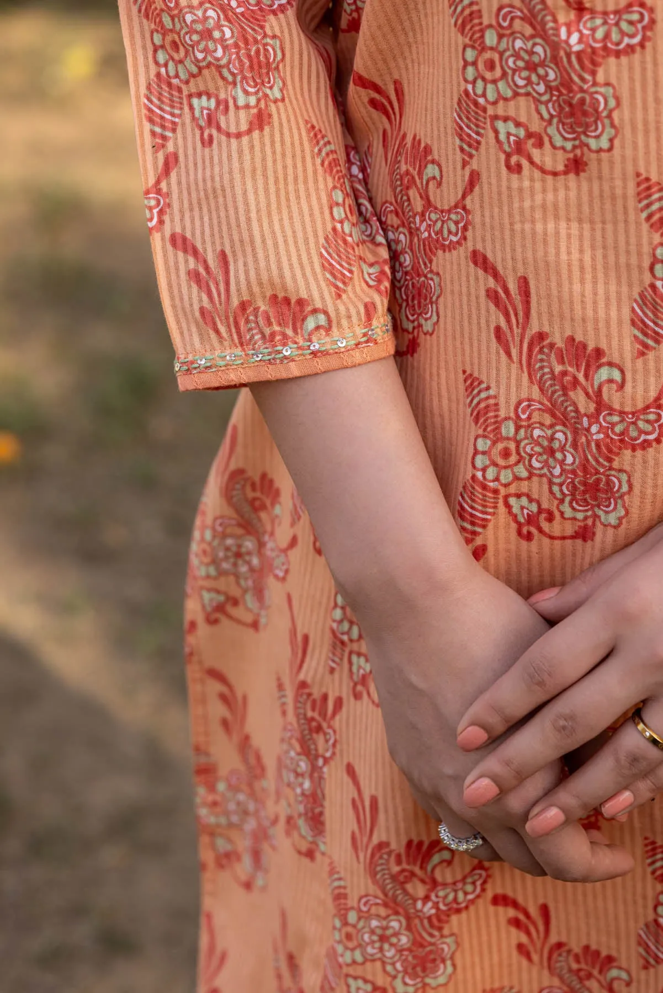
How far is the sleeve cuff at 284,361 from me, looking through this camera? Somewhere near 36.9 in.
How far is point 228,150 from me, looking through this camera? Somewhere near 36.9 in.
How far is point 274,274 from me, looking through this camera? Somewhere near 36.8 in.
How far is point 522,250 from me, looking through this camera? Somewhere near 35.8 in.
